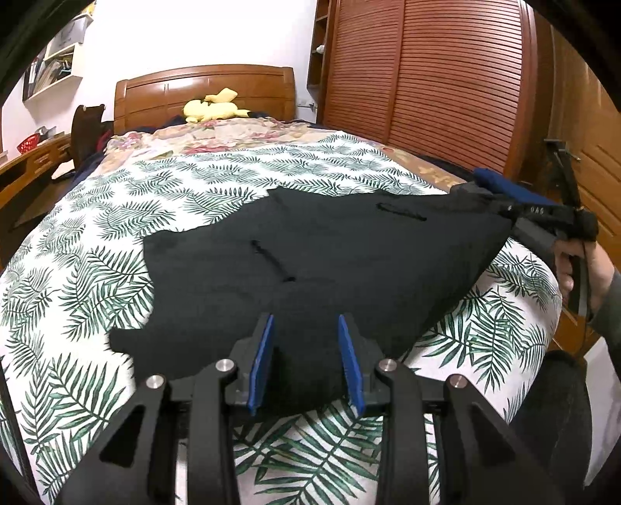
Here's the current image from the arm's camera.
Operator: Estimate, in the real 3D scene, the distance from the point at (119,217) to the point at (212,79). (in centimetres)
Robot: About 163 centimetres.
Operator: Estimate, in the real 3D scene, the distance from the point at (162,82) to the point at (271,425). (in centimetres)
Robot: About 205 centimetres.
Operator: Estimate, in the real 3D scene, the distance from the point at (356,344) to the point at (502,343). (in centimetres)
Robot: About 23 centimetres.
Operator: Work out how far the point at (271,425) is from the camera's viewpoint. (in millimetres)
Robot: Roughly 135 millimetres.
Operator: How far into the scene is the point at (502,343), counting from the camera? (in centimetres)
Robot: It's 19 centimetres away.
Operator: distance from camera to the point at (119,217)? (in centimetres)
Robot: Around 37 centimetres.
